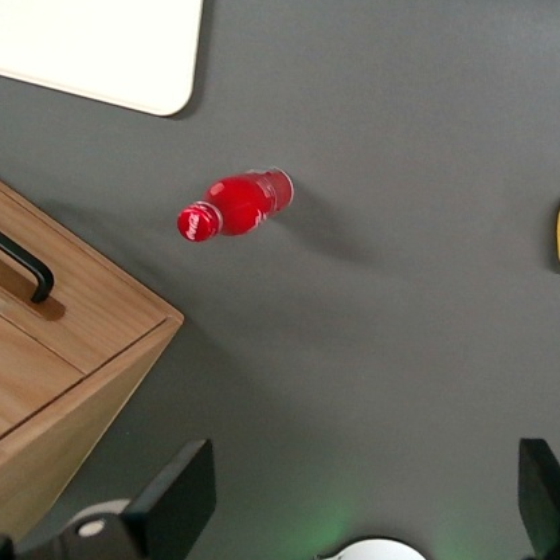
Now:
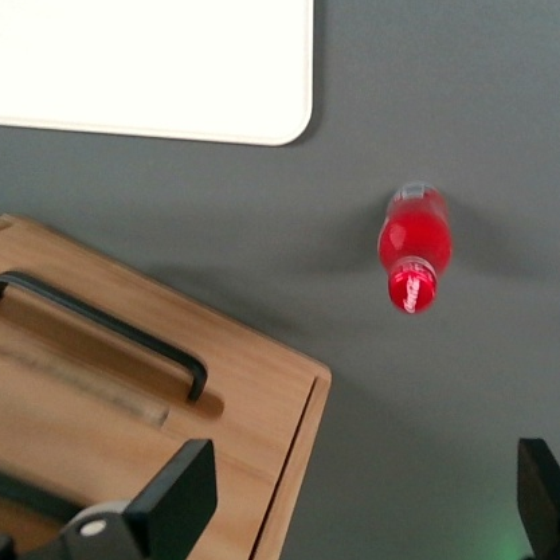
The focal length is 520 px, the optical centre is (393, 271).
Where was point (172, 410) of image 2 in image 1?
[16, 304]
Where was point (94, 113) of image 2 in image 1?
[17, 64]
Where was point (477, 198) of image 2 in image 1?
[319, 187]
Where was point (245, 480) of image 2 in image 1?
[57, 365]
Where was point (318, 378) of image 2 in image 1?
[170, 318]
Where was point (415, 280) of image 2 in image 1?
[197, 214]
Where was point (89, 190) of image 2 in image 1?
[3, 127]
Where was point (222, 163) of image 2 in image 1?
[116, 123]
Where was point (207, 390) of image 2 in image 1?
[54, 297]
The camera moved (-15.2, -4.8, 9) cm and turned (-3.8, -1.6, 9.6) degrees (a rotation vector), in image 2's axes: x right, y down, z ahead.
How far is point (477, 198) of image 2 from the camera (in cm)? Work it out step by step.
Match in image 1: (319, 187)
Lens distortion: small
With the camera's turn undone = (319, 187) rotated by (3.8, 1.6, -9.6) degrees = (317, 164)
Shift in x = 317 - 477 = -160 px
Pixels from centre = 317 - 393 = -76 px
Depth = (focal length * move right - pixels from centre * move ahead) / shift = (520 * (-15.2) - (-76) * 9) / (-160) = (-7904 - (-684)) / (-160) = -7220 / (-160) = 45.1 cm
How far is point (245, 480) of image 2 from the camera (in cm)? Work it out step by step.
Match in image 1: (57, 365)
Lens distortion: small
With the camera's turn undone = (57, 365) rotated by (3.8, 1.6, -9.6) degrees = (98, 380)
Shift in x = 98 - 245 = -147 px
Pixels from centre = 98 - 393 = -295 px
Depth = (focal length * move right - pixels from centre * move ahead) / shift = (520 * (-15.2) - (-295) * 9) / (-147) = (-7904 - (-2655)) / (-147) = -5249 / (-147) = 35.7 cm
